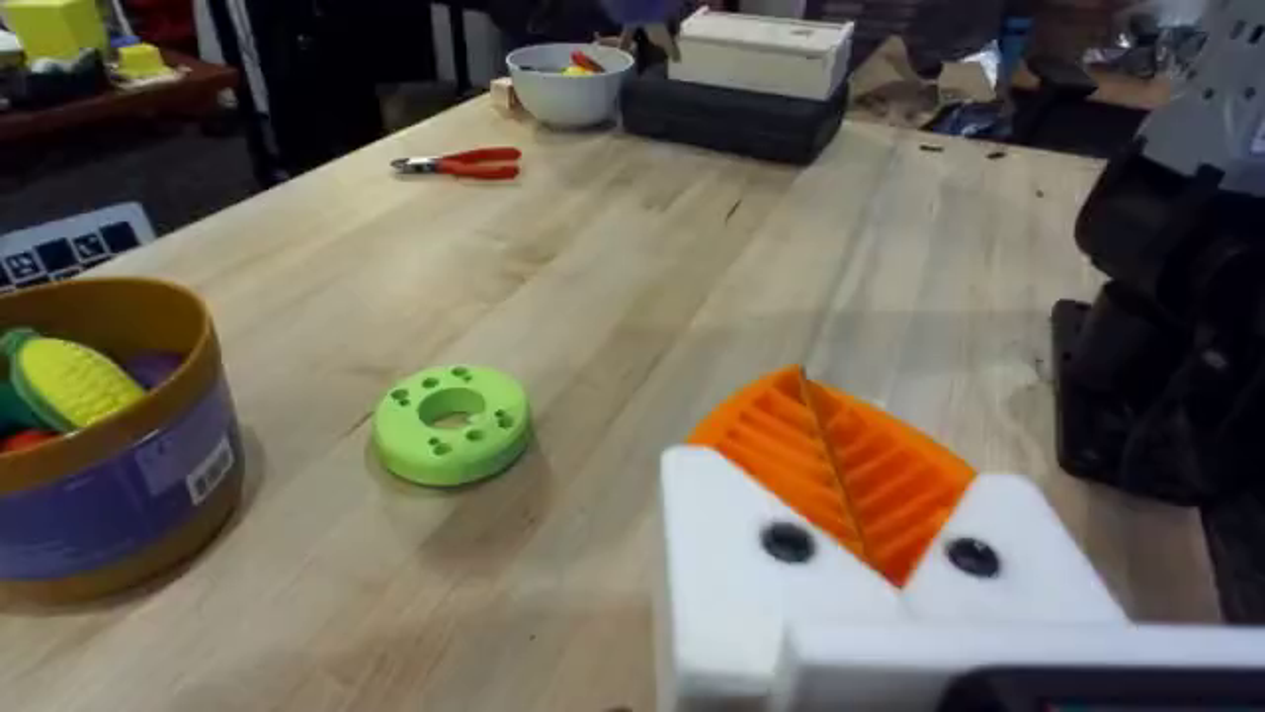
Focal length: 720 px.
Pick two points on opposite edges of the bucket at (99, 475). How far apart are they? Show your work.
Actual size ≈ 15.6 cm
Edges: (122, 277), (122, 590)
Apparent size = 590 − 277 = 313 px
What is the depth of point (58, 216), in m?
2.734
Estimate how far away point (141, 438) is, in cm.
29.5
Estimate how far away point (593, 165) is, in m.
0.777
